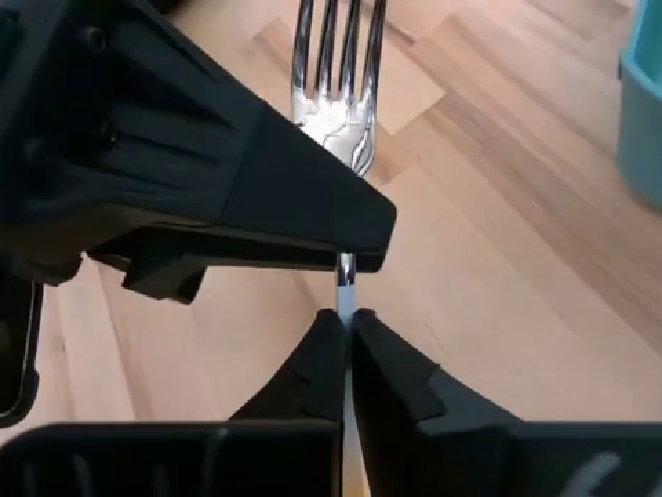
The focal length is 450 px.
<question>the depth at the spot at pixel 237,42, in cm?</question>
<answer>38.1</answer>
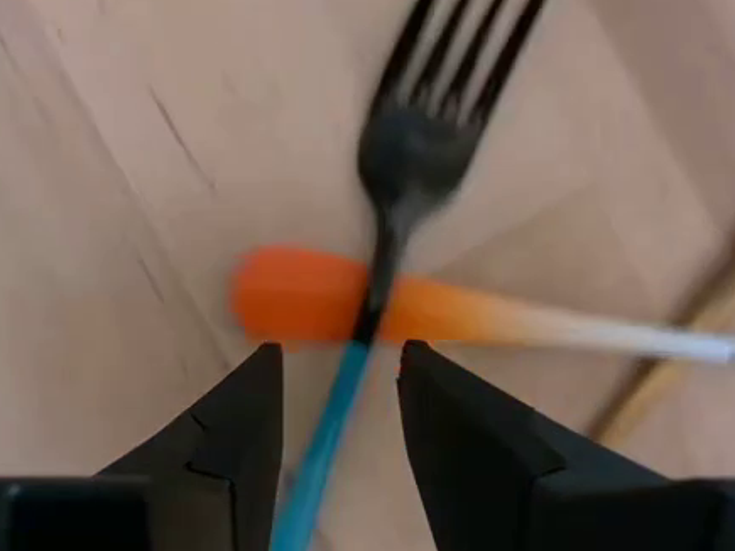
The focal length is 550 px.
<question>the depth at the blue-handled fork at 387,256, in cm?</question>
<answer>12.3</answer>
